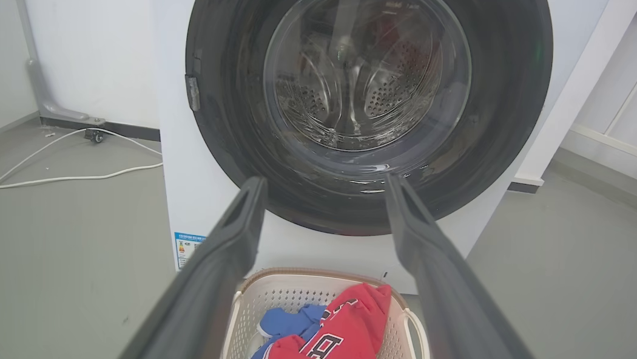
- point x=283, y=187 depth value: 19.3 inches.
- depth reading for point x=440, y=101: 17.8 inches.
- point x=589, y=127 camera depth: 60.9 inches.
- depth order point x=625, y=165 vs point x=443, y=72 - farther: Point x=625, y=165.
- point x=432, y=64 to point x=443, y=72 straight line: 0.8 inches.
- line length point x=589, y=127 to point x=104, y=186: 90.6 inches.
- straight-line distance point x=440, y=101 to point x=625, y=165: 73.1 inches.
